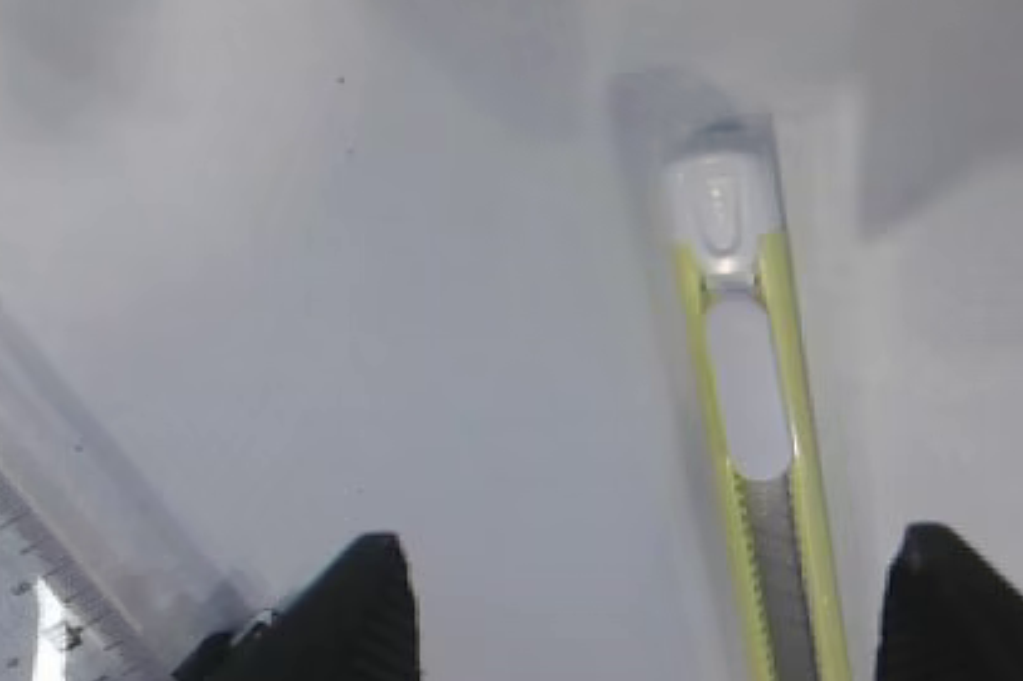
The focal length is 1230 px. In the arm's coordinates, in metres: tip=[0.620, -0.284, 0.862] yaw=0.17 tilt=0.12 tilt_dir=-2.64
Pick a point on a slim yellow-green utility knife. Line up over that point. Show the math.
Slim yellow-green utility knife: at (727, 217)
Going straight down, the gripper lands at: (675, 325)
Gap right in the picture ≈ 0.006 m
Gap up in the picture ≈ 0.016 m
Picture right, in the arm's axes = (cos(yaw), sin(yaw)) = (cos(0.17), sin(0.17)) = (0.986, 0.169)
Picture up, in the arm's axes = (-sin(yaw), cos(yaw)) = (-0.169, 0.986)
Move = gap right · picture right + gap up · picture up = 0.006 · (0.986, 0.169) + 0.016 · (-0.169, 0.986) = (0.003, 0.017) m
Target = tip + move = (0.620, -0.284) + (0.003, 0.017) = (0.623, -0.267) m
Distance to move = √(0.003² + 0.017²) = 0.017 m
Already lined up (within 0.02 m)? 0.017 < 0.02, so yes
